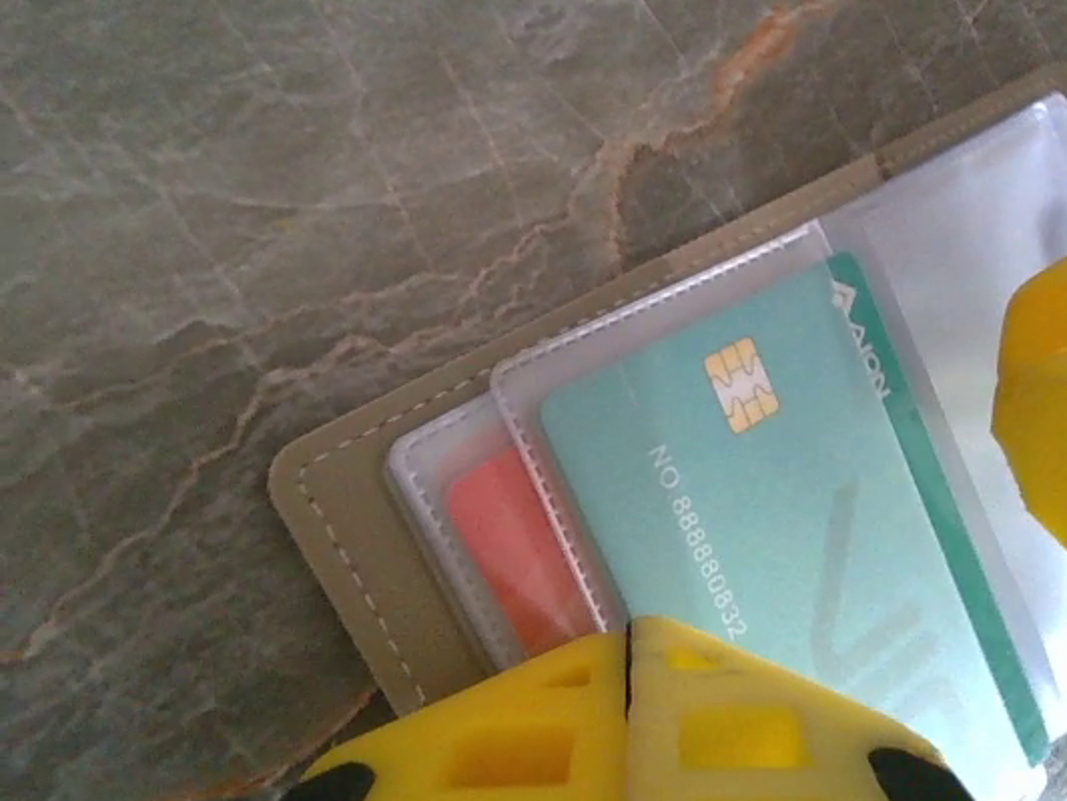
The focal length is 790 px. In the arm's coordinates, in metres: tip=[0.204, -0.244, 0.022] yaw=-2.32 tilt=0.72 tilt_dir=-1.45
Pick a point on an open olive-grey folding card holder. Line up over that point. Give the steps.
Open olive-grey folding card holder: at (331, 530)
Going straight down, the gripper lands at: (594, 639)
Error right in the image ~ -0.033 m
Error up in the image ~ 0.017 m
Image right, in the arm's axes = (cos(yaw), sin(yaw)) = (cos(-2.32), sin(-2.32)) = (-0.681, -0.732)
Image up, in the arm's axes = (-sin(yaw), cos(yaw)) = (0.732, -0.681)
Move = error right * image right + error up * image up = -0.033 * (-0.681, -0.732) + 0.017 * (0.732, -0.681) = (0.035, 0.013) m
Goal = tip + move = (0.204, -0.244) + (0.035, 0.013) = (0.239, -0.231) m
Distance to move = sqrt(0.035**2 + 0.013**2) = 0.037 m
Already lined up (within 0.02 m)? 0.037 >= 0.02, so no
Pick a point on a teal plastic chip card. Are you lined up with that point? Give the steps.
Teal plastic chip card: at (803, 490)
Going straight down, the gripper lands at: (594, 639)
Error right in the image ~ 0.026 m
Error up in the image ~ 0.019 m
Image right, in the arm's axes = (cos(yaw), sin(yaw)) = (cos(-2.32), sin(-2.32)) = (-0.681, -0.732)
Image up, in the arm's axes = (-sin(yaw), cos(yaw)) = (0.732, -0.681)
Move = error right * image right + error up * image up = 0.026 * (-0.681, -0.732) + 0.019 * (0.732, -0.681) = (-0.004, -0.032) m
Goal = tip + move = (0.204, -0.244) + (-0.004, -0.032) = (0.200, -0.276) m
Distance to move = sqrt((-0.004)**2 + (-0.032)**2) = 0.032 m
Lined up (within 0.02 m)? 0.032 >= 0.02, so no
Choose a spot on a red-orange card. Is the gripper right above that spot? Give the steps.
Red-orange card: at (500, 530)
Going straight down, the gripper lands at: (594, 639)
Error right in the image ~ -0.015 m
Error up in the image ~ 0.016 m
Image right, in the arm's axes = (cos(yaw), sin(yaw)) = (cos(-2.32), sin(-2.32)) = (-0.681, -0.732)
Image up, in the arm's axes = (-sin(yaw), cos(yaw)) = (0.732, -0.681)
Move = error right * image right + error up * image up = -0.015 * (-0.681, -0.732) + 0.016 * (0.732, -0.681) = (0.022, 0.000) m
Goal = tip + move = (0.204, -0.244) + (0.022, 0.000) = (0.226, -0.244) m
Distance to move = sqrt(0.022**2 + 0.000**2) = 0.022 m
Lined up (within 0.02 m)? 0.022 >= 0.02, so no
